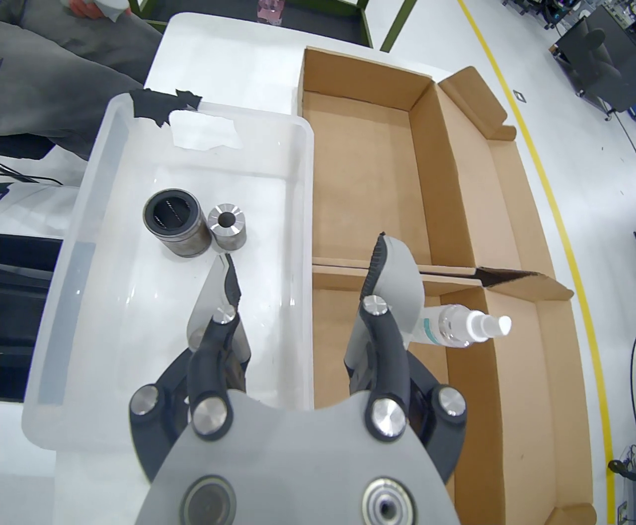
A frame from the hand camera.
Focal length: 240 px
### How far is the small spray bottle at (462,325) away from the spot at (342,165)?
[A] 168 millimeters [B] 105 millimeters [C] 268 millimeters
C

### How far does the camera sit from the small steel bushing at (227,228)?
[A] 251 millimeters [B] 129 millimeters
A

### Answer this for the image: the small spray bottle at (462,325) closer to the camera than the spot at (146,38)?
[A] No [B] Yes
B

